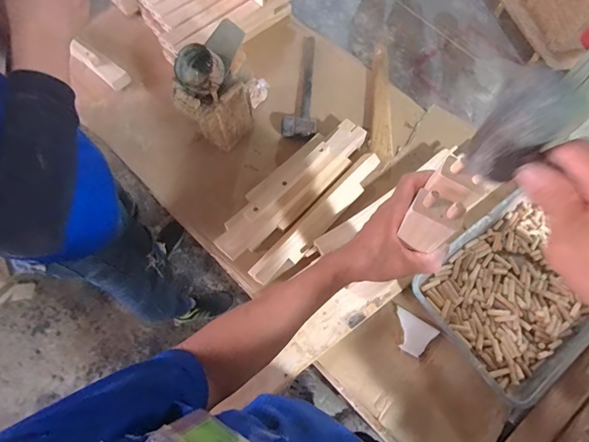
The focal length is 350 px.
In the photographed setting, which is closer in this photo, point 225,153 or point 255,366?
point 255,366

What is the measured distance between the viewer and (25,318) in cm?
148.6

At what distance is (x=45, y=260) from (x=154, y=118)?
400 mm

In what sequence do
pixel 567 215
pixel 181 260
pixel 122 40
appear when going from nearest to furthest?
pixel 567 215, pixel 122 40, pixel 181 260

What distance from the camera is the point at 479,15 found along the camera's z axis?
2.195m

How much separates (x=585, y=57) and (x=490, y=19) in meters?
1.056

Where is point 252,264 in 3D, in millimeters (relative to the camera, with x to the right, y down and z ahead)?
(-83, 87, 711)

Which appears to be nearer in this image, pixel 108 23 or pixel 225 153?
pixel 225 153

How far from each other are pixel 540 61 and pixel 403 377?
81.96 inches

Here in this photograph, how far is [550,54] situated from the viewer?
73.07 inches

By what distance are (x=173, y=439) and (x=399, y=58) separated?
222.2cm

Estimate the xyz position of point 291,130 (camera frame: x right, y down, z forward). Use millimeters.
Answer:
(-5, -207, 812)

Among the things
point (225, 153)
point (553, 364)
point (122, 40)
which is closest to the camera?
point (553, 364)

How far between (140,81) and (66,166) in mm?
614

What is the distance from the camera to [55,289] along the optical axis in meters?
1.518

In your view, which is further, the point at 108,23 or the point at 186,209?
the point at 108,23

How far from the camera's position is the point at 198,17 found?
906mm

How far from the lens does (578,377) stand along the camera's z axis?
0.639 metres

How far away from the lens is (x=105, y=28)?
0.964 m

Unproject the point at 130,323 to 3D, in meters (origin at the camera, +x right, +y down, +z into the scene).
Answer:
(-0.624, 0.393, 1.387)

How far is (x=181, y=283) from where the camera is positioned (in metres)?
1.549

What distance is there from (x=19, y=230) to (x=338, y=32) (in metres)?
2.098

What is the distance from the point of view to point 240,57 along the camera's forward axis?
2.486ft
